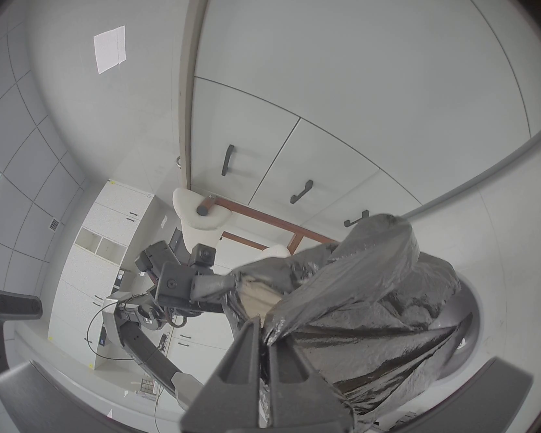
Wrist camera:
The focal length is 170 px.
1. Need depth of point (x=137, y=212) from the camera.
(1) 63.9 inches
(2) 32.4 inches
1
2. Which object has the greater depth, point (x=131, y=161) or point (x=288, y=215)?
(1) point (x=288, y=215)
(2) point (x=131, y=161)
2
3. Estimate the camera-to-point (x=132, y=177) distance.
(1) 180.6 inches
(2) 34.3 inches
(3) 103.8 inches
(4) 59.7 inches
4
